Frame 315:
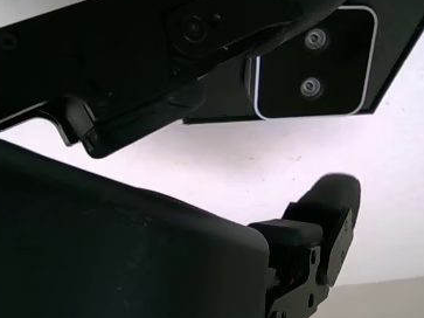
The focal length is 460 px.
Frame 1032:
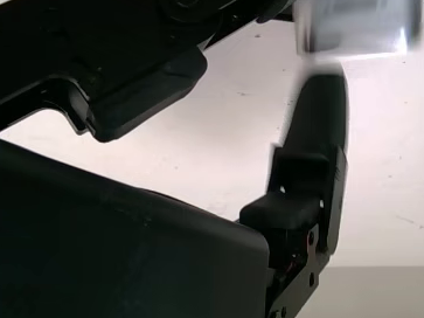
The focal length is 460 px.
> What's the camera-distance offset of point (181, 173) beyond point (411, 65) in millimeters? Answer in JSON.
{"answer_mm": 127}
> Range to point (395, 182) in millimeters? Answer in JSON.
{"answer_mm": 436}
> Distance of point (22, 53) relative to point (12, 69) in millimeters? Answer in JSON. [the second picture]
{"answer_mm": 3}
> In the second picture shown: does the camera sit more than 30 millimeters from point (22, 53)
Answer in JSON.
{"answer": true}
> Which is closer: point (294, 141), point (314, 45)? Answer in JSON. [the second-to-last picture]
{"answer": "point (314, 45)"}
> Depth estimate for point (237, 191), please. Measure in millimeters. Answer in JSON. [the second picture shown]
{"answer_mm": 440}
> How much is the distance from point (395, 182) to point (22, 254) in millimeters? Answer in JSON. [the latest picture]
{"answer_mm": 428}
